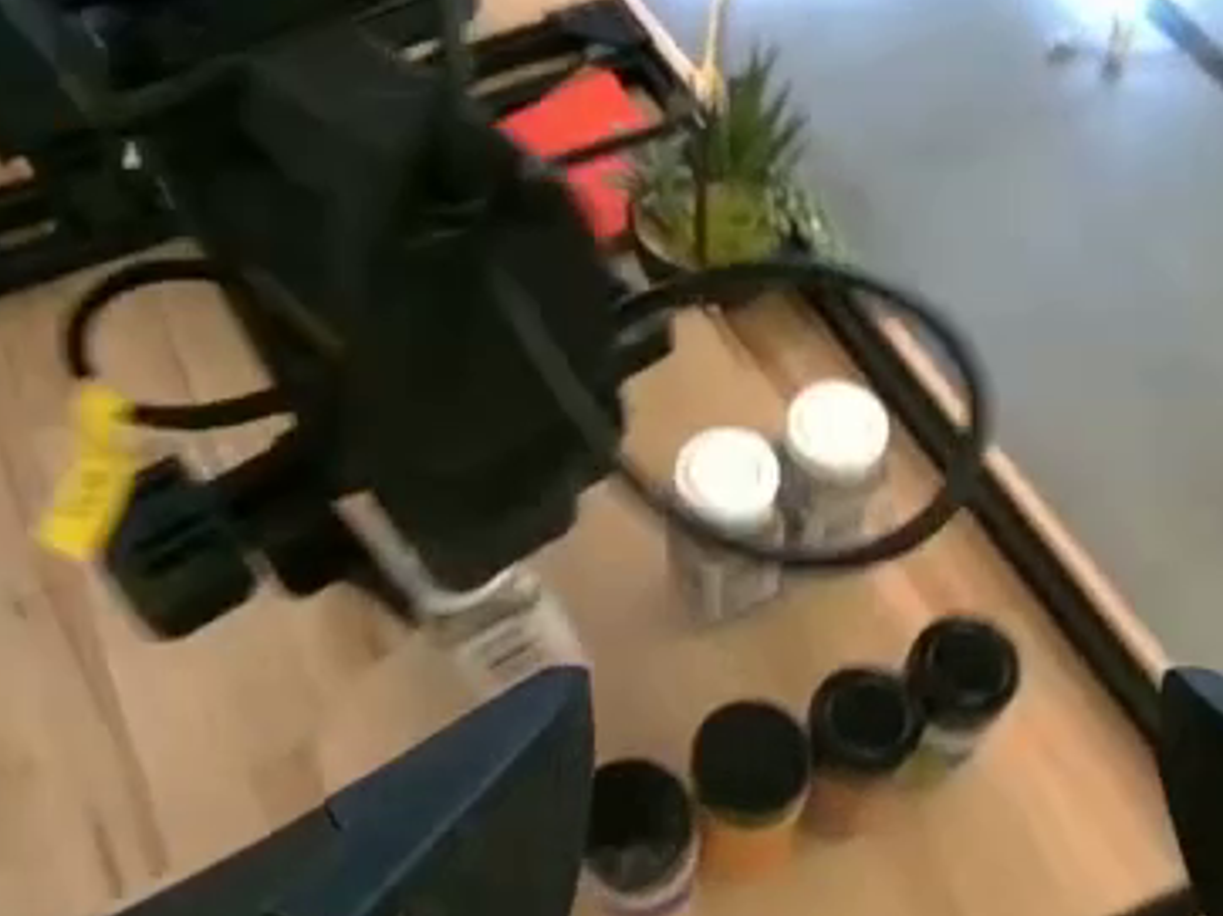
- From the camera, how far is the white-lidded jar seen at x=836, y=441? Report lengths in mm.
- Close to 474 millimeters.
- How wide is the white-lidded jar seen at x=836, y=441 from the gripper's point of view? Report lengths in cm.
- The white-lidded jar seen at x=836, y=441: about 4.1 centimeters.
